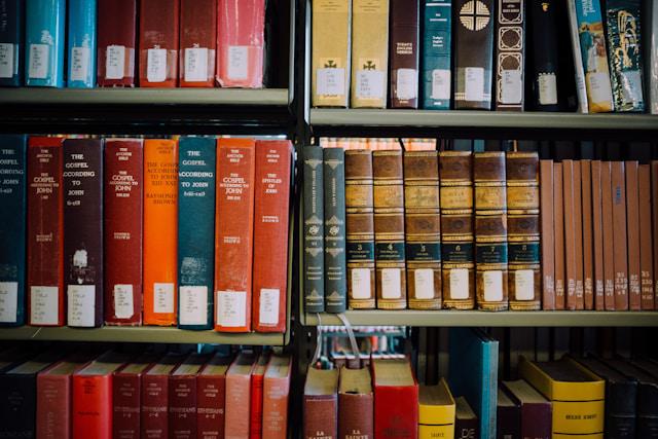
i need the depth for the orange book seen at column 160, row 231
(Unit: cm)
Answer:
Roughly 78 centimetres from the viewpoint.
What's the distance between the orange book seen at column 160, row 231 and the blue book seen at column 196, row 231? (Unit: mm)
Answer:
Looks like 48 millimetres.
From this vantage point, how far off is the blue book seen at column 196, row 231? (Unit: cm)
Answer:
77 centimetres or so.
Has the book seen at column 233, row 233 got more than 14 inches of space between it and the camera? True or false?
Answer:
True.
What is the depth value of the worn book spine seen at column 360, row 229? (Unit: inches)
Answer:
I'd say 31 inches.
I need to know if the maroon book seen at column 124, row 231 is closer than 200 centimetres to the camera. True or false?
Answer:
True.
